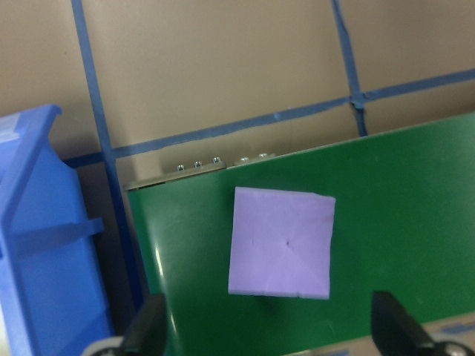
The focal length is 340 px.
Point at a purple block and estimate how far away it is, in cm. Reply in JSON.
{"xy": [281, 242], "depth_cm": 24.4}
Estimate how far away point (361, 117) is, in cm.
32.5
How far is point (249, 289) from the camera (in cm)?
24.6
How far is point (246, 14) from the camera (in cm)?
33.0
